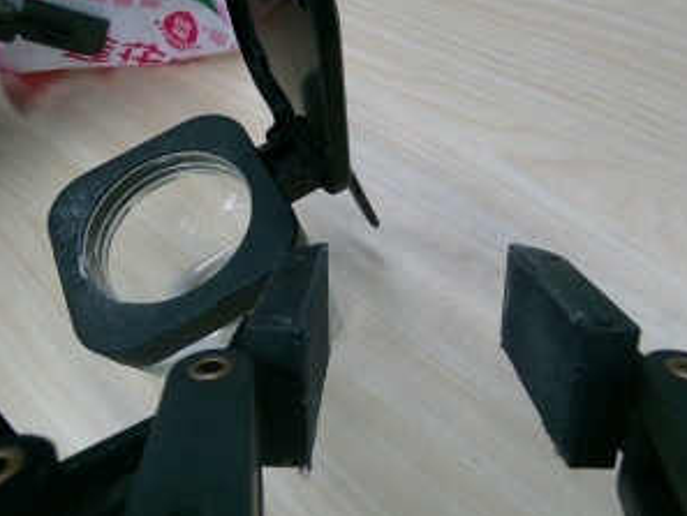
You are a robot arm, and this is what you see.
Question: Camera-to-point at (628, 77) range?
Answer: 0.260 metres

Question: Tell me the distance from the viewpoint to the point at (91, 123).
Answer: 0.314 metres

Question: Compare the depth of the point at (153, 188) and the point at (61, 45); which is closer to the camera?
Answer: the point at (153, 188)

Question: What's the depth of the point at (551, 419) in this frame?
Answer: 0.080 metres

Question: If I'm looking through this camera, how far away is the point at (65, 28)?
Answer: 0.282 metres

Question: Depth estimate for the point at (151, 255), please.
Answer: 0.261 metres

